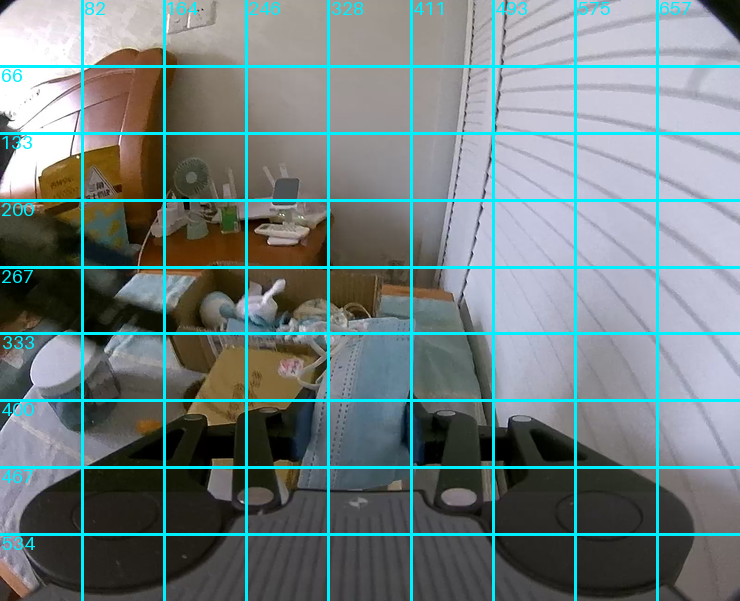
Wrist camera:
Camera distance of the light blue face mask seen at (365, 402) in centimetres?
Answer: Looks like 12.9 cm.
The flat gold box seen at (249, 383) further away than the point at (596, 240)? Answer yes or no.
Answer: yes
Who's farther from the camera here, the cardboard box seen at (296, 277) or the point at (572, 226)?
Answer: the cardboard box seen at (296, 277)
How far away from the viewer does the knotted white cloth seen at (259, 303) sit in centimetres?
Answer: Close to 39.4 cm.
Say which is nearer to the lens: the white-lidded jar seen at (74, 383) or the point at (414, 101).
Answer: The white-lidded jar seen at (74, 383), by the look of it.
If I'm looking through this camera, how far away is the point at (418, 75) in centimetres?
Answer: The depth is 75.8 cm.
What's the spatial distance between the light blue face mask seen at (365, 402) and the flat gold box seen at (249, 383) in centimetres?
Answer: About 17.4 cm.
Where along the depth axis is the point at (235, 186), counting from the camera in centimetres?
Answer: It's 97.5 cm away.
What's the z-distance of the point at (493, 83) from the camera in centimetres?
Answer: The point at (493, 83) sits about 37.1 cm away.
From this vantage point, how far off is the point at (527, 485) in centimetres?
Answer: That's 5.5 cm.
